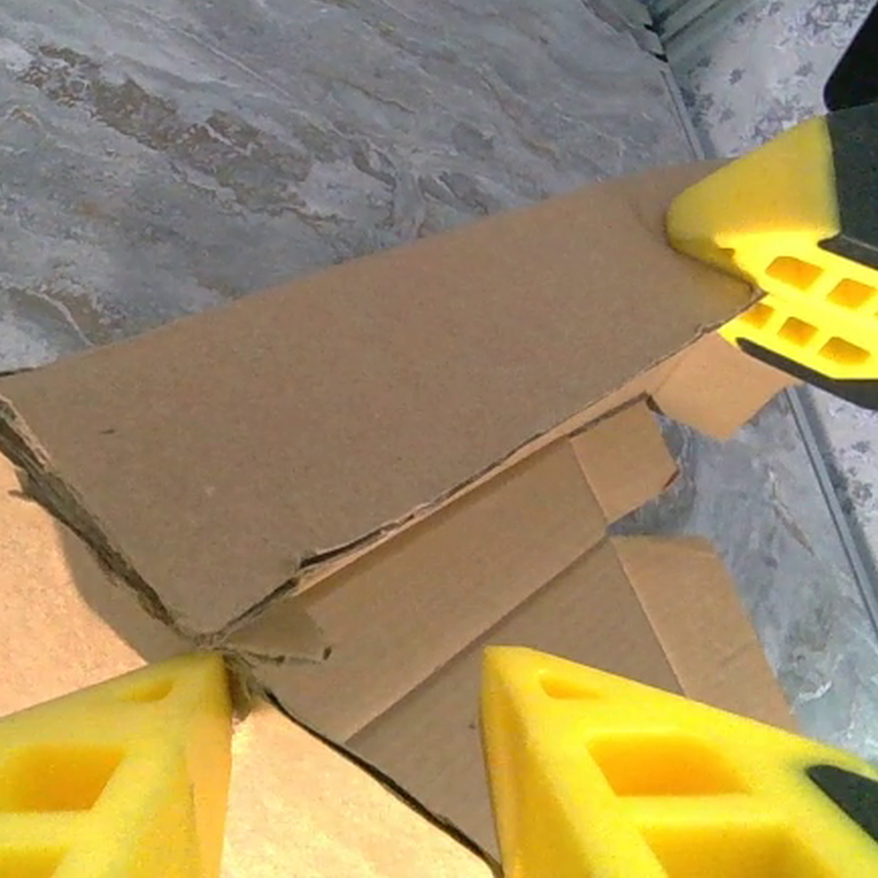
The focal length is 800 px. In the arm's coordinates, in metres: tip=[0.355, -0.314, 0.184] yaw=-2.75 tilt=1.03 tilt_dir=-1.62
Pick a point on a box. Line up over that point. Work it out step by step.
Box: at (354, 475)
Where the gripper would land: (3, 734)
Gap right in the image ≈ 0.002 m
Gap up in the image ≈ 0.027 m
Image right, in the arm's axes = (cos(yaw), sin(yaw)) = (cos(-2.75), sin(-2.75)) = (-0.924, -0.382)
Image up, in the arm's axes = (-sin(yaw), cos(yaw)) = (0.382, -0.924)
Move = gap right × image right + gap up × image up = 0.002 × (-0.924, -0.382) + 0.027 × (0.382, -0.924) = (0.008, -0.026) m
New position = tip + move = (0.355, -0.314) + (0.008, -0.026) = (0.363, -0.340) m
Distance to move = √(0.008² + (-0.026)²) = 0.027 m
Lined up before moving (within 0.02 m)? 0.027 ≥ 0.02, so no
